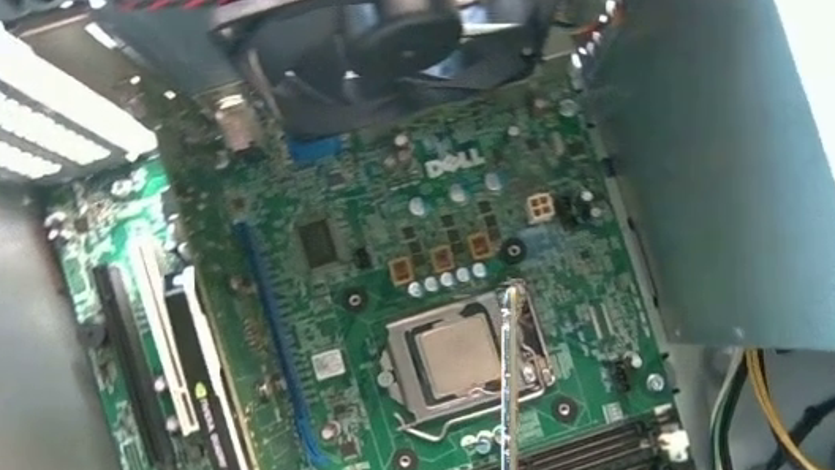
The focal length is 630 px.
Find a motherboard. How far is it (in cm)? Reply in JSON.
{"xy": [288, 310], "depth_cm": 27.9}
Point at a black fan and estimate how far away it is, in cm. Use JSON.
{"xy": [411, 19], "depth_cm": 17.1}
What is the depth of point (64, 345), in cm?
26.6
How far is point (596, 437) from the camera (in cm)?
27.6
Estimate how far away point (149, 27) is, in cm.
18.8
